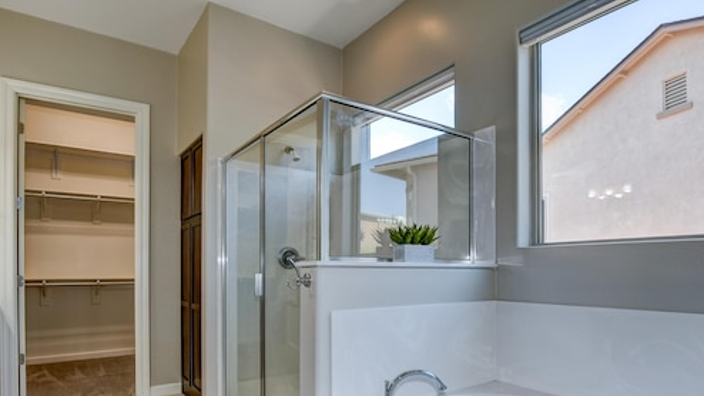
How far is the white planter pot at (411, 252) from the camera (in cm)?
210.7
